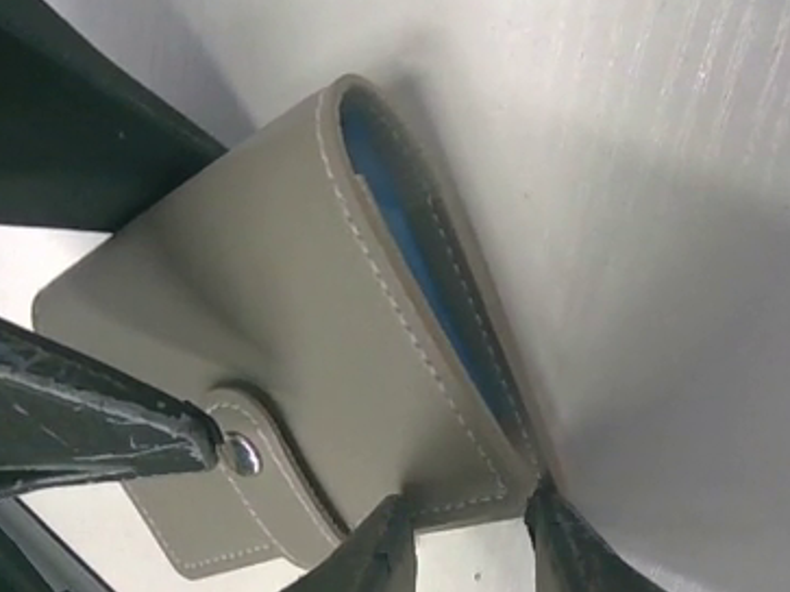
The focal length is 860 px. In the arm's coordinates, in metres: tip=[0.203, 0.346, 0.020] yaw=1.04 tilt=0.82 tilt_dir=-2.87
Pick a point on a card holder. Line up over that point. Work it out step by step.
Card holder: at (303, 292)
Spot straight below the gripper: (475, 504)
Offset right in the image: about -0.025 m
Offset up in the image: about 0.036 m
Image right, in the arm's axes = (cos(yaw), sin(yaw)) = (cos(1.04), sin(1.04)) = (0.506, 0.862)
Image up, in the arm's axes = (-sin(yaw), cos(yaw)) = (-0.862, 0.506)
Move = offset right * image right + offset up * image up = -0.025 * (0.506, 0.862) + 0.036 * (-0.862, 0.506) = (-0.044, -0.003) m
Target = tip + move = (0.203, 0.346) + (-0.044, -0.003) = (0.159, 0.343) m
Distance to move = sqrt((-0.044)^2 + (-0.003)^2) = 0.044 m
Lined up before moving (within 0.02 m)? 0.044 >= 0.02, so no
